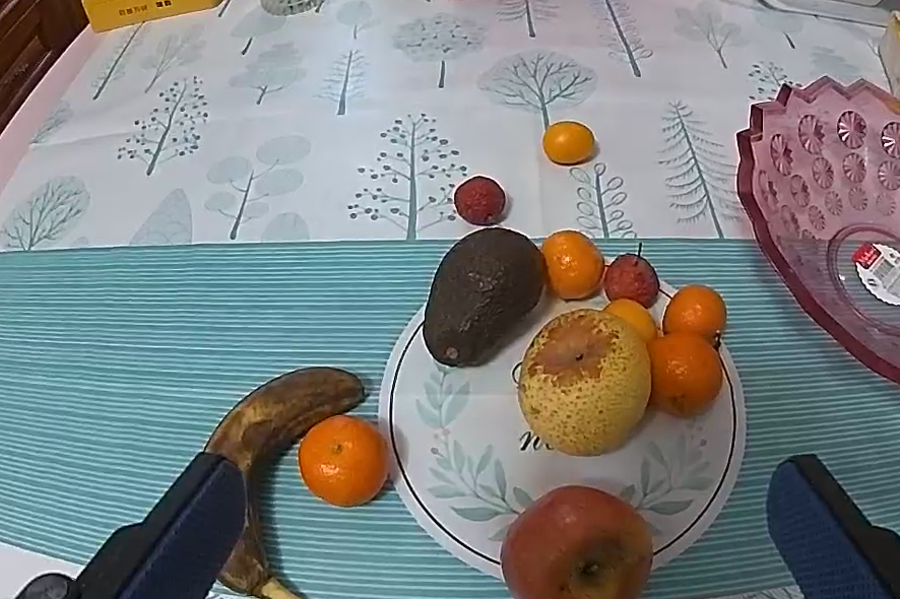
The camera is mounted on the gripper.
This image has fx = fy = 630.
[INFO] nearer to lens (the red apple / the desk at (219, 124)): red apple
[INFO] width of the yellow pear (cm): 6
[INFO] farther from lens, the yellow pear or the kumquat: kumquat
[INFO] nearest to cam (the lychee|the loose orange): loose orange
